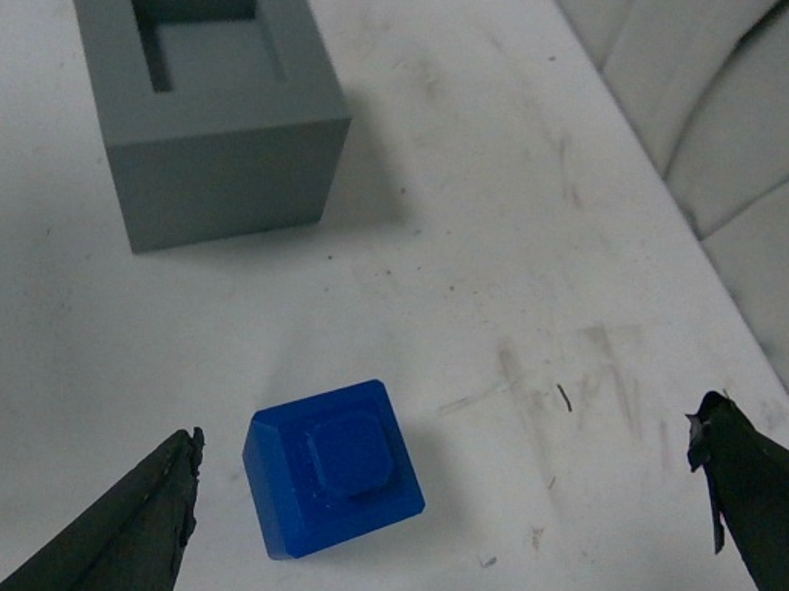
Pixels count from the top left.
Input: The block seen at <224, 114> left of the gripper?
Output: yes
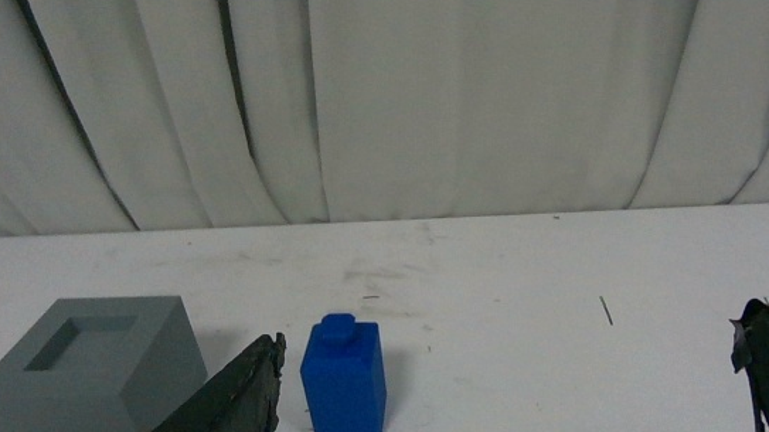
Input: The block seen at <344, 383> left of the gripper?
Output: yes
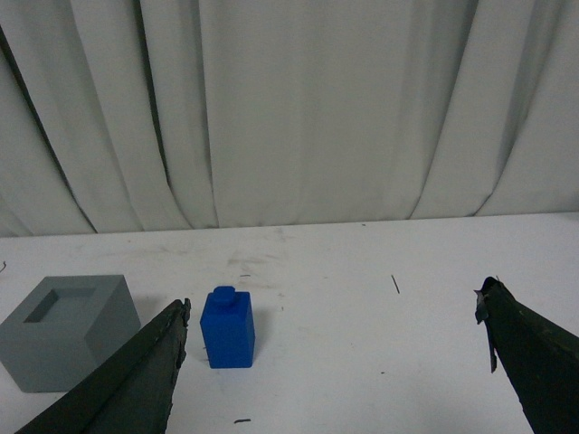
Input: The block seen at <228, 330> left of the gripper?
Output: yes
